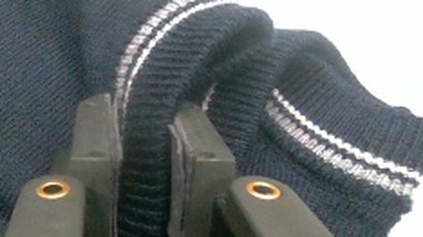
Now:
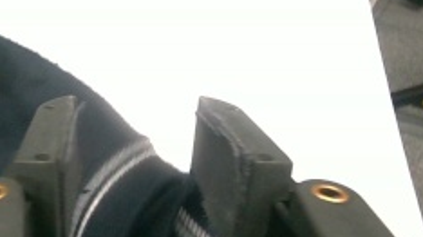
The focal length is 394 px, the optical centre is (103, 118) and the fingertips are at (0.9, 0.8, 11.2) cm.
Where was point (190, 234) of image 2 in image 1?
[285, 115]
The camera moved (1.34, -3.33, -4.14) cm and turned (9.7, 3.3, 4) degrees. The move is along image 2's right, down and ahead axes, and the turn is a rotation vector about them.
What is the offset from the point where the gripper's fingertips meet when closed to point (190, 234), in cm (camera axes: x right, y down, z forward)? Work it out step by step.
Match in image 1: (285, 115)
Lens distortion: small
Without the rotation = (285, 115) rotated by (-9.7, -3.3, -4) degrees = (262, 170)
Disparity in x = 262 - 190 = 72 px
Pixels from centre = 262 - 103 = 159 px
Depth = (focal length * move right - pixels from centre * move ahead) / disparity = (394 * 1.34 - 159 * (-4.14)) / 72 = (527.96 - (-658.26)) / 72 = 1186.22 / 72 = 16.5 cm
Right of the camera = (x - centre x) * depth / focal length = (190 - 103) * 16.5 / 394 = 3.6 cm
Down from the camera = (y - centre y) * depth / focal length = (234 - 118) * 16.5 / 394 = 4.9 cm
From the fingertips = (right, down, depth) - fingertips = (3.6, 4.9, 16.5) - (0.9, 0.8, 11.2) = (2.7, 4.1, 5.3) cm
If I closed now, would that point be between the fingertips? no
